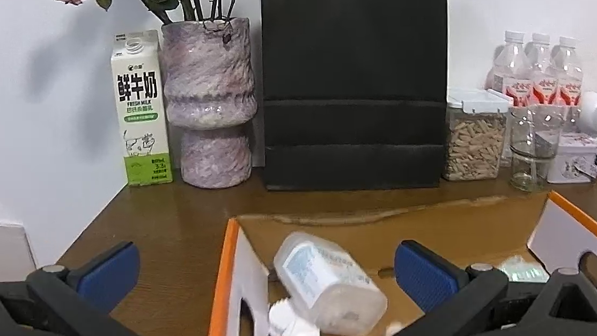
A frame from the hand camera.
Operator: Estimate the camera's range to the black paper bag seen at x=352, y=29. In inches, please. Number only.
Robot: 20.5
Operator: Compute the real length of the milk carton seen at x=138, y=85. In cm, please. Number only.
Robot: 24.0
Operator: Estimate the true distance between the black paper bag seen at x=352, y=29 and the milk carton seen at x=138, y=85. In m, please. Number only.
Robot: 0.323
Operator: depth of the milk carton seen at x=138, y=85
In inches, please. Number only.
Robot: 22.8
